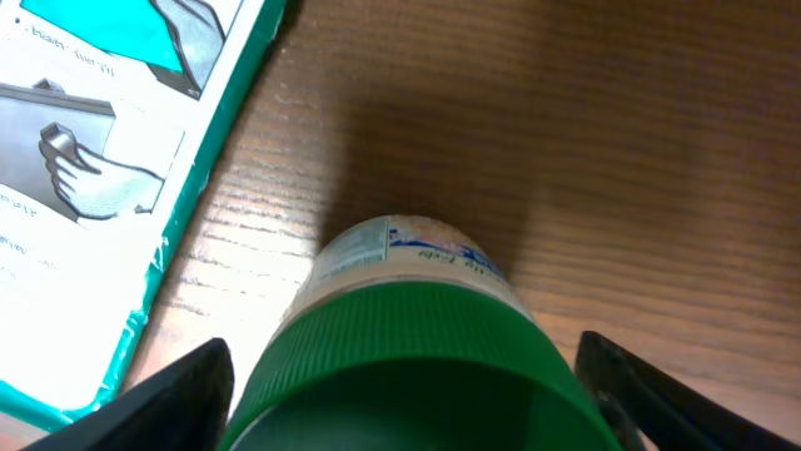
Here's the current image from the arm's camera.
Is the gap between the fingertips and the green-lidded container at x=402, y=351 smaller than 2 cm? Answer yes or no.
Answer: no
